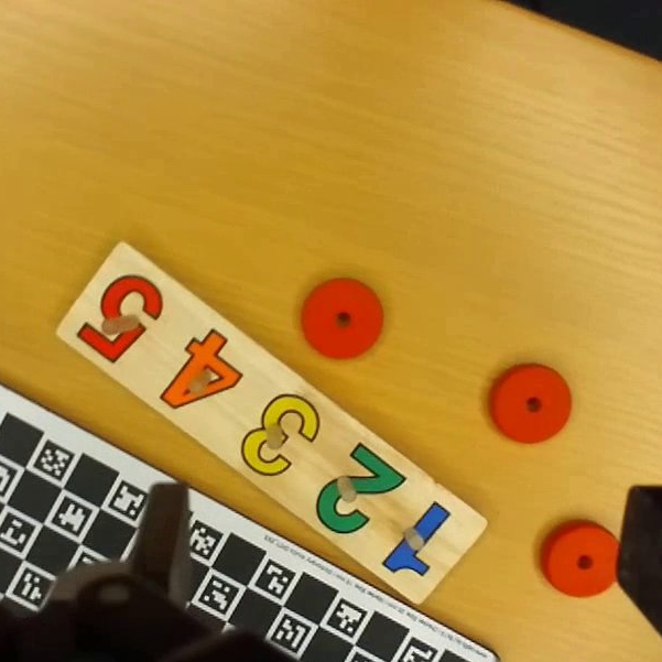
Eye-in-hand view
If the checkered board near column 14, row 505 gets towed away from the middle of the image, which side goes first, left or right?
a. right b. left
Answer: b
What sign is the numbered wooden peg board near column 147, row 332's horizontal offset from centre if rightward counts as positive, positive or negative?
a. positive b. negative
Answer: b
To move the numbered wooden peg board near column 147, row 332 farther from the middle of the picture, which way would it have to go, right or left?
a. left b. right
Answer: a
